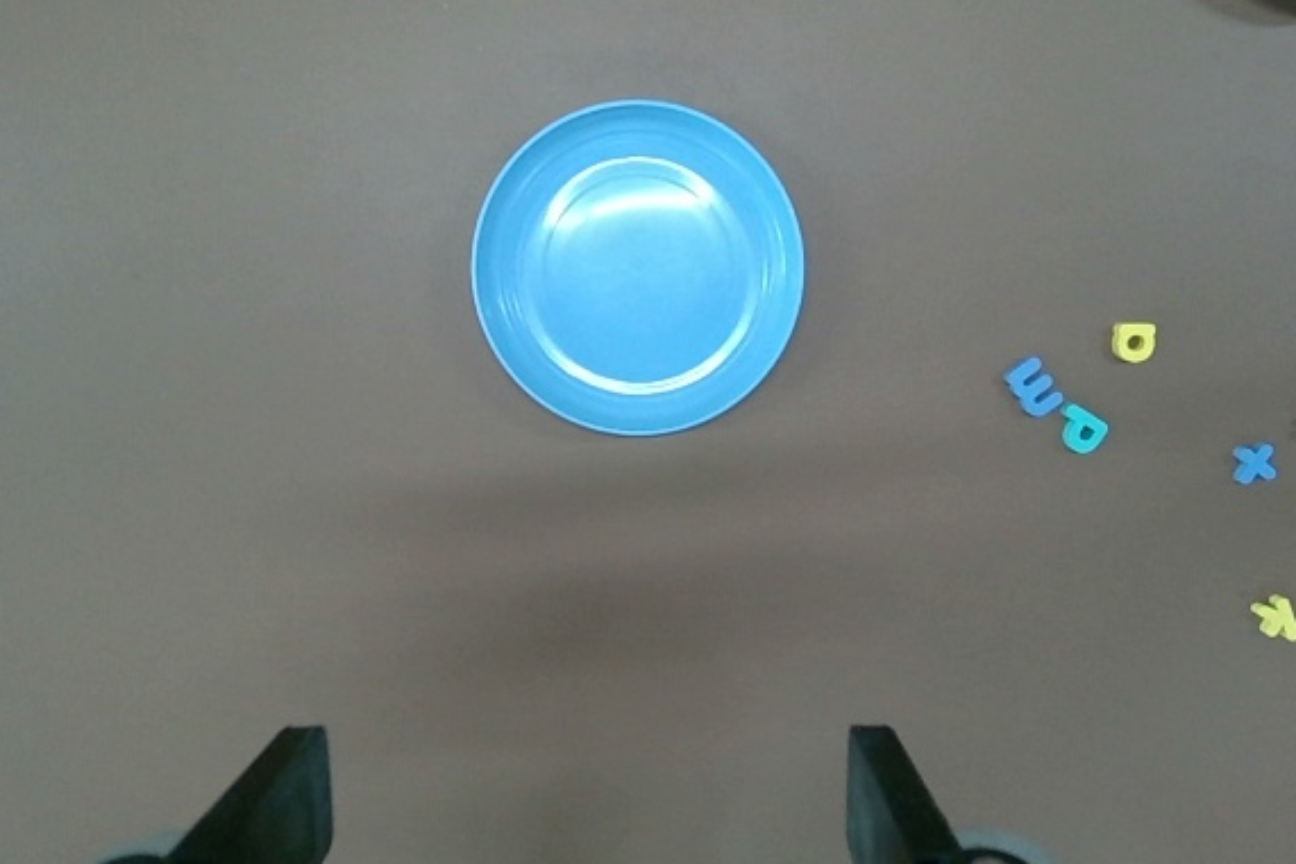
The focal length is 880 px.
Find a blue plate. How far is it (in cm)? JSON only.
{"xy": [636, 239], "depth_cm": 53.6}
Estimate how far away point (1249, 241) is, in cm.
55.6
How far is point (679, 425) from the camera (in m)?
0.543
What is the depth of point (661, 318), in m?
0.545
